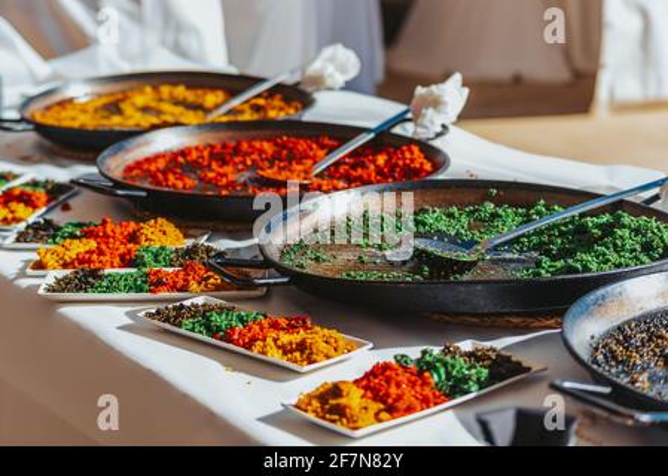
> In this image, which is closer: the spoon in pan at column 334, row 155 or the small white serving plate at column 414, row 415?
the small white serving plate
> Roughly how far is the small white serving plate at column 414, row 415 from the spoon in pan at column 334, row 155 in the actual scene, in feet?
2.8 ft
> What would the small white serving plate at column 414, row 415 measure tip to tip, in feet?
0.9 ft
